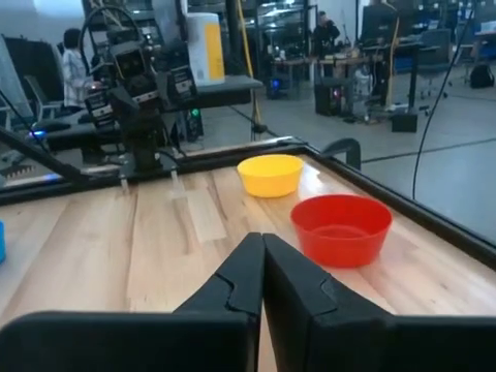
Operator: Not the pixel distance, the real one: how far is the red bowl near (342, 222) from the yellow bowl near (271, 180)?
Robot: 154 mm
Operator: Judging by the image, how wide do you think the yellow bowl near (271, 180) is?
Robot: 102 mm
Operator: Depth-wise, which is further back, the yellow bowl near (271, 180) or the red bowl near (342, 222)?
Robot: the yellow bowl
